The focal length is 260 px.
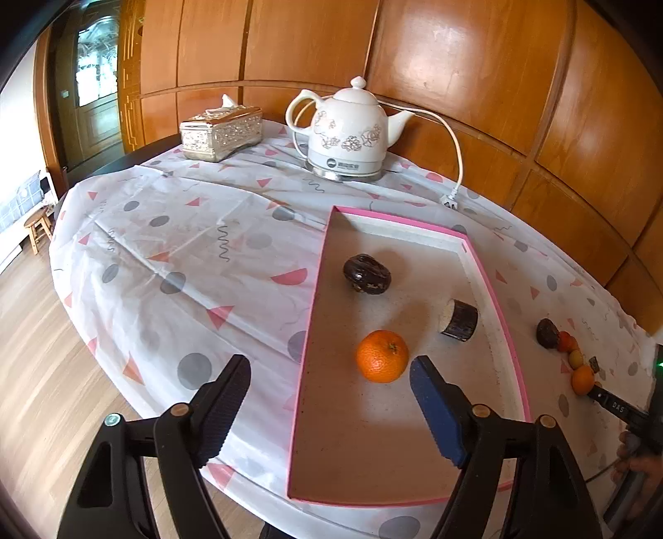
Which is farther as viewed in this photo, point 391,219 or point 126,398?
point 391,219

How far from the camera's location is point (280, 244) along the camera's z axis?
0.287m

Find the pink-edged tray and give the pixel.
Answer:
[309, 332]

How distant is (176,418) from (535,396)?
30.7 cm

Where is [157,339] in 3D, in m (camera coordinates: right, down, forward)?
(-0.149, 0.044, 0.182)

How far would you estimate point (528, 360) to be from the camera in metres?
0.220

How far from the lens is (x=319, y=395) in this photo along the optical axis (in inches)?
6.80

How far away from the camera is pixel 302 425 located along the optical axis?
0.156 meters

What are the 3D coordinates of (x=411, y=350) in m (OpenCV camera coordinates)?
(0.071, 0.054, 0.209)

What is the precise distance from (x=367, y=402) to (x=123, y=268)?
0.961ft

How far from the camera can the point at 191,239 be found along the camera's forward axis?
0.274 m

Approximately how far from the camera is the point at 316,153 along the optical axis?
413mm

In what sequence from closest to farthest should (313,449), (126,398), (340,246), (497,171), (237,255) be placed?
(313,449) < (126,398) < (237,255) < (340,246) < (497,171)

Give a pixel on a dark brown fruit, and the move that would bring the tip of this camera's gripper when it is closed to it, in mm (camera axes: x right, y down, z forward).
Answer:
(366, 273), offset (33, -48, 95)

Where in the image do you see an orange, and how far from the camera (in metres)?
(381, 354), 0.165 metres

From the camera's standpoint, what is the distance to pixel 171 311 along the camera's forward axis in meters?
0.200

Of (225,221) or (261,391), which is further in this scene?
(225,221)

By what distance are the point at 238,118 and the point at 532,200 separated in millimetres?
656

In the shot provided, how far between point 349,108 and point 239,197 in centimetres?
23.5

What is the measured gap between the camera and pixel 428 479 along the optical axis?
0.441 feet
